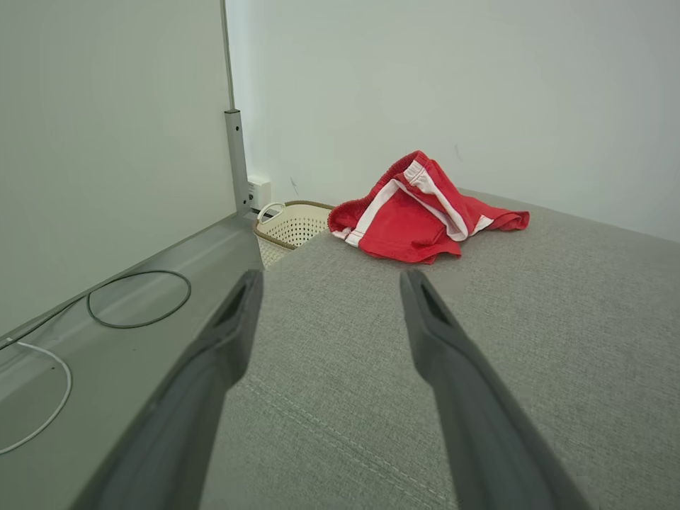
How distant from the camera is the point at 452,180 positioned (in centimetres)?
71.7

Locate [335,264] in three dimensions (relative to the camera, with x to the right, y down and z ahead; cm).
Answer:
(-0.6, 1.0, 37.1)

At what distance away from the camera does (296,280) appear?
35.7 cm

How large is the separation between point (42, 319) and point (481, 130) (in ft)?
2.976

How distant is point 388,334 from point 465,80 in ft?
1.824

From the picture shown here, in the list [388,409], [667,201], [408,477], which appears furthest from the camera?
[667,201]

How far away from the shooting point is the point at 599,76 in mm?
533

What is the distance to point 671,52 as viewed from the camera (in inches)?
18.79

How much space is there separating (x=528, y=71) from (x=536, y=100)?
5.2 cm

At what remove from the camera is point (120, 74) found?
0.616 m

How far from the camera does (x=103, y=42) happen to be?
1.882 feet

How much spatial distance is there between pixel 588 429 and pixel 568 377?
3.6 centimetres

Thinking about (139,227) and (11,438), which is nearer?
(11,438)

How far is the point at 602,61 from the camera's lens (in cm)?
52.3

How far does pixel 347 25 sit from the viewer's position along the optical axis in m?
0.711

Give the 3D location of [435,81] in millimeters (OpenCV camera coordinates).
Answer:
(183, -336, 664)

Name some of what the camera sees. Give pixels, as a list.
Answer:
- white cable [43,426]

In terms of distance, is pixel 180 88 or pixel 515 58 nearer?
pixel 515 58
